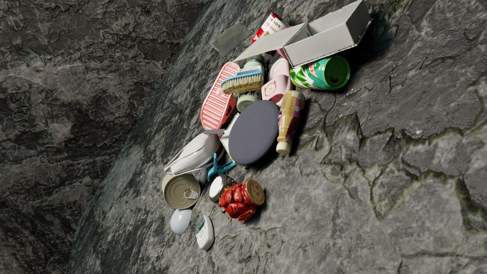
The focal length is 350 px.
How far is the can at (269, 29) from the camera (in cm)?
121.6
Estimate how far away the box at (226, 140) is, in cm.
109.0
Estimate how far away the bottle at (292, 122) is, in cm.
88.8
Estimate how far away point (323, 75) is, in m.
0.809
